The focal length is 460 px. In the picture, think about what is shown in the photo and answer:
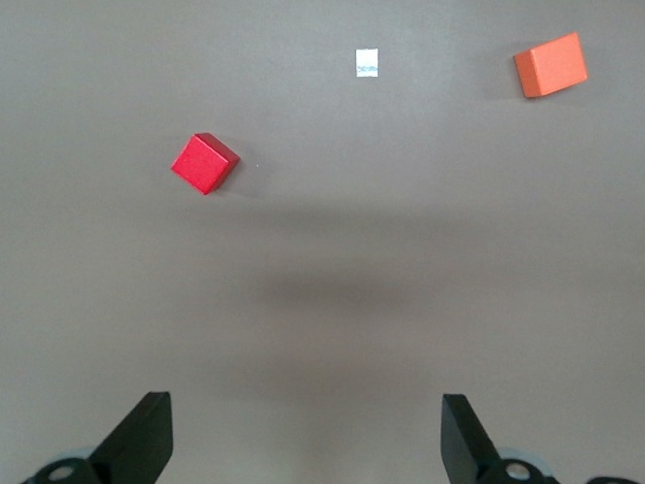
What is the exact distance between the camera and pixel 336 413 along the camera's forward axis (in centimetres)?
63.5

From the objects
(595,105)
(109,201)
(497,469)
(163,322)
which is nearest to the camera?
(497,469)

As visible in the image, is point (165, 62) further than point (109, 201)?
No

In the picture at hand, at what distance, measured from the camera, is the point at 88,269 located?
59.8cm

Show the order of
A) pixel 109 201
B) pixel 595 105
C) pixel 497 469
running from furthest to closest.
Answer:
pixel 109 201 → pixel 595 105 → pixel 497 469

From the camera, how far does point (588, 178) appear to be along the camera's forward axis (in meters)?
0.530

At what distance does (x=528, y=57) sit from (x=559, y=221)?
0.658 ft

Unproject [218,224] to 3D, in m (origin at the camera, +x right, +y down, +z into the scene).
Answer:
(-0.129, -0.022, 0.573)

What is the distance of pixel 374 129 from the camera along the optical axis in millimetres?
531

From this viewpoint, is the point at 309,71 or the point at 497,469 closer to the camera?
the point at 497,469

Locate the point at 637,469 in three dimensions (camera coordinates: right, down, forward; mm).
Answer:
(442, 319, 632)

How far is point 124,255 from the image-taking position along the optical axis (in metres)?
0.590

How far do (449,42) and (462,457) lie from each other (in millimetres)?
480

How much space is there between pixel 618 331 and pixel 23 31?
0.809m

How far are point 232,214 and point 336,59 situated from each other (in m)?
0.221

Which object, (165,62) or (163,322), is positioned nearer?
(165,62)

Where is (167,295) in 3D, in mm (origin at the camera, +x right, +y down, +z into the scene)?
(-201, 69, 602)

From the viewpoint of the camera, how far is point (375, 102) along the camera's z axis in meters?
0.522

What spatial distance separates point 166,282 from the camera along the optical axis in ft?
1.959

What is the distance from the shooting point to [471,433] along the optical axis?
122mm

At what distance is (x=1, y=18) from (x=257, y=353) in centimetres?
49.7

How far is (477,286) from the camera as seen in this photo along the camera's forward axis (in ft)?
1.884

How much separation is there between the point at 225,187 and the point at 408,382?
0.351 meters
